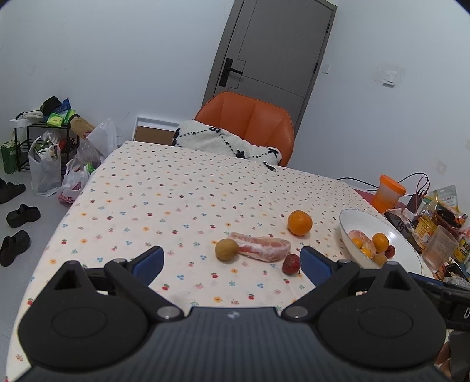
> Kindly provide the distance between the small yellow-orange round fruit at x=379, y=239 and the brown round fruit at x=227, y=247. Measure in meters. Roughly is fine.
About 0.30m apart.
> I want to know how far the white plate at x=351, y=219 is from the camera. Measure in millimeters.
Approximately 393mm.
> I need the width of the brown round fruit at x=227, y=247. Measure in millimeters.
28mm wide.
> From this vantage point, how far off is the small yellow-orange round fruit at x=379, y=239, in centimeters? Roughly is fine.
I'd estimate 34cm.
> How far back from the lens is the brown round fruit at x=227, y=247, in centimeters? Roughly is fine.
24cm.
